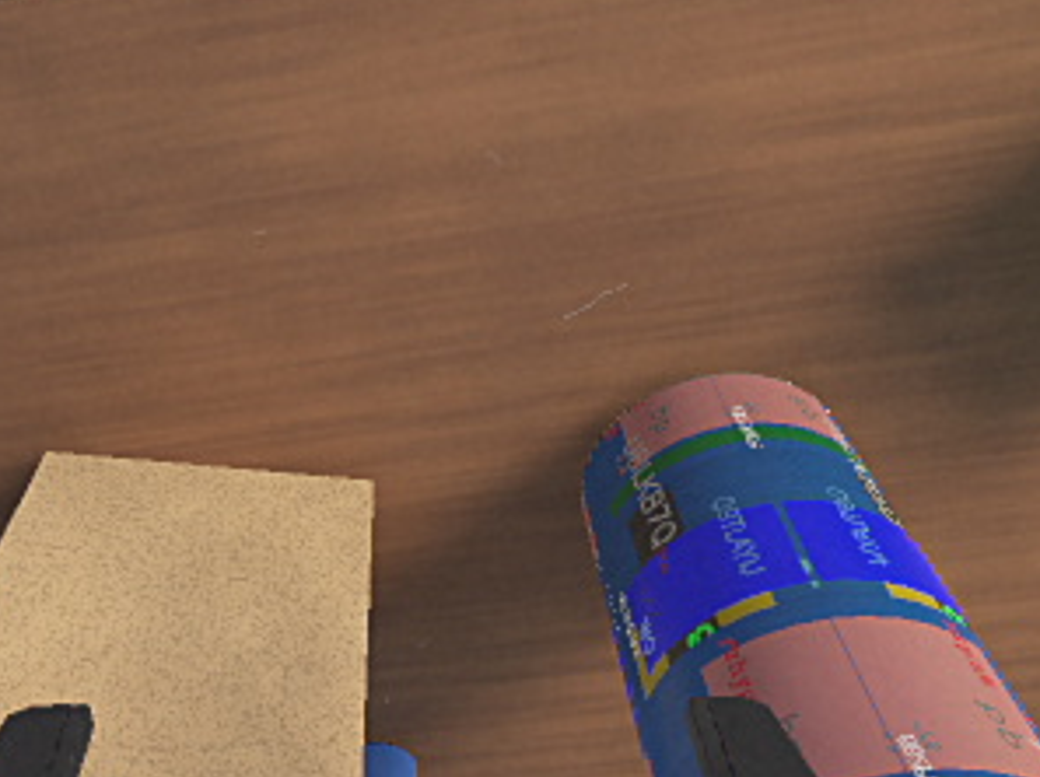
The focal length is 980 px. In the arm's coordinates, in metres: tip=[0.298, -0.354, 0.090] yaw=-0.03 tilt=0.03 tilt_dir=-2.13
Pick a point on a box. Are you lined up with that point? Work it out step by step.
Box: at (180, 687)
Spot straight below the gripper: (395, 275)
Offset right in the picture: about -0.041 m
Offset up in the picture: about -0.054 m
Picture right, in the arm's axes = (cos(yaw), sin(yaw)) = (cos(-0.03), sin(-0.03)) = (1.000, -0.030)
Picture up, in the arm's axes = (-sin(yaw), cos(yaw)) = (0.030, 1.000)
Move = offset right * picture right + offset up * picture up = -0.041 * (1.000, -0.030) + (-0.054) * (0.030, 1.000) = (-0.043, -0.053) m
Target = tip + move = (0.298, -0.354) + (-0.043, -0.053) = (0.255, -0.407) m
Length of the move = sqrt((-0.043)^2 + (-0.053)^2) = 0.068 m
Lined up (within 0.02 m)? 0.068 >= 0.02, so no
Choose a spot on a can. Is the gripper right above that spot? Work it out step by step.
Can: at (863, 687)
Spot straight below the gripper: (395, 275)
Offset right in the picture: about 0.074 m
Offset up in the picture: about -0.024 m
Picture right, in the arm's axes = (cos(yaw), sin(yaw)) = (cos(-0.03), sin(-0.03)) = (1.000, -0.030)
Picture up, in the arm's axes = (-sin(yaw), cos(yaw)) = (0.030, 1.000)
Move = offset right * picture right + offset up * picture up = 0.074 * (1.000, -0.030) + (-0.024) * (0.030, 1.000) = (0.073, -0.026) m
Target = tip + move = (0.298, -0.354) + (0.073, -0.026) = (0.371, -0.380) m
Length of the move = sqrt(0.073^2 + (-0.026)^2) = 0.077 m
Lined up (within 0.02 m)? 0.077 >= 0.02, so no
